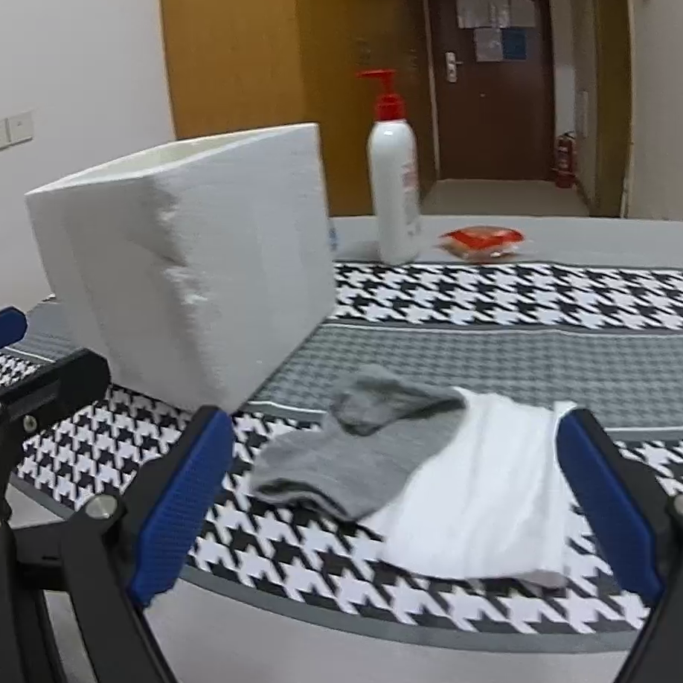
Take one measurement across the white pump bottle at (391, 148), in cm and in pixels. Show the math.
Actual size ≈ 19.9 cm
Edges: (385, 69), (401, 264)
Size in pixels = √((401 − 385)² + (264 − 69)²) = 196 px
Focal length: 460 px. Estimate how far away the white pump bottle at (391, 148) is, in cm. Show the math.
Depth = focal length × actual size / size in pixels = 460 × 19.9 / 196 = 46.7 cm
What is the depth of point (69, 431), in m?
0.260
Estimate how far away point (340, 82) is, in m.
1.716
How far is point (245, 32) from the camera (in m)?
1.350
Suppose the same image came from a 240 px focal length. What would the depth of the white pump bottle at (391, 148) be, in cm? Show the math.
Depth = focal length × actual size / size in pixels = 240 × 19.9 / 196 = 24.4 cm
